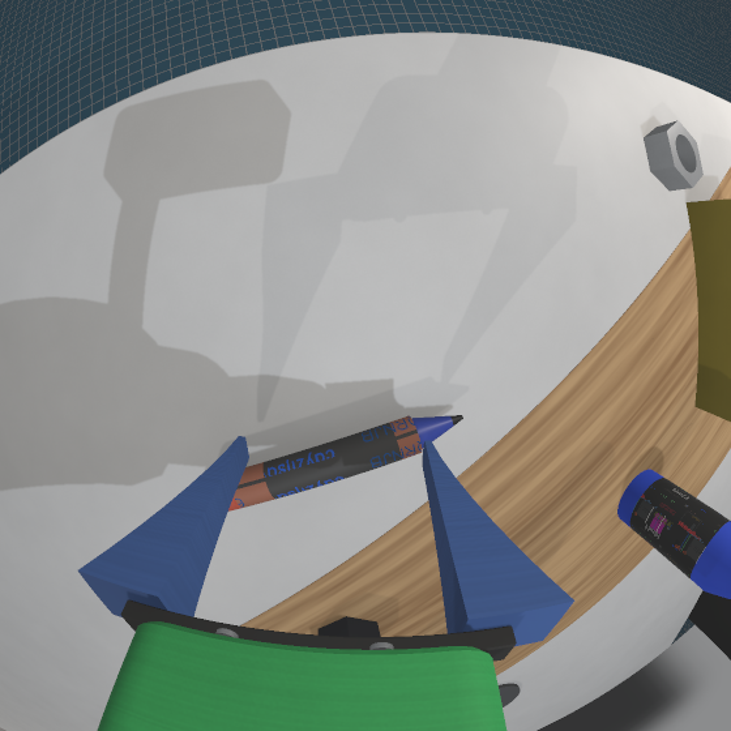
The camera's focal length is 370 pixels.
- depth to pixel (552, 392): 17.4 cm
- pixel (101, 316) depth (from camera): 13.2 cm
- closer to viewer pixel (376, 494) vs the marker near (338, 458): the marker near (338, 458)
- estimated depth of the bottle near (680, 530): 15.0 cm
- direct distance the bottle near (680, 530)–pixel (645, 105): 27.0 cm
